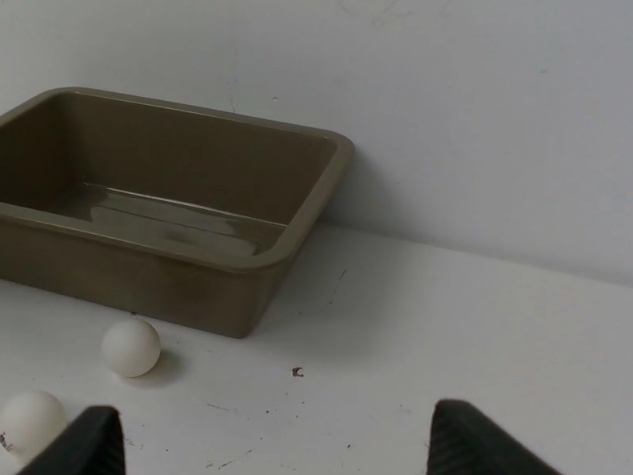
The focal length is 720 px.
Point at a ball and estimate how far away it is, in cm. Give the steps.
Location: (131, 344)
Endpoints: (122, 321), (141, 375)
Size in the image = sqrt((141 - 122)^2 + (375 - 321)^2) = 57 px
Real size ≈ 3.9 cm
Distance from the camera = focal length * real size / size in the image = 720 * 3.9 / 57 = 49.3 cm
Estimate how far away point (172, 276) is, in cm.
51.2
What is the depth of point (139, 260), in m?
0.51
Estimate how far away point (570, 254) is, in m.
0.64
